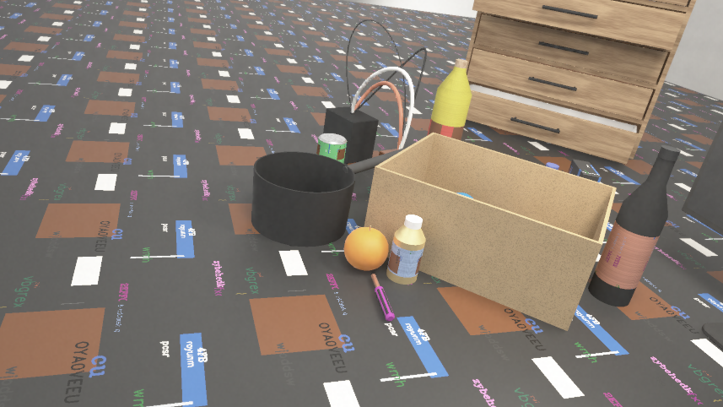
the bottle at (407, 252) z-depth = 94 cm.
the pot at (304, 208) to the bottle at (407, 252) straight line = 20 cm.
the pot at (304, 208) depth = 99 cm.
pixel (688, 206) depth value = 110 cm.
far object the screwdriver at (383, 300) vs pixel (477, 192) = Pixel (477, 192).
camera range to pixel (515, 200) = 119 cm.
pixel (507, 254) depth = 92 cm.
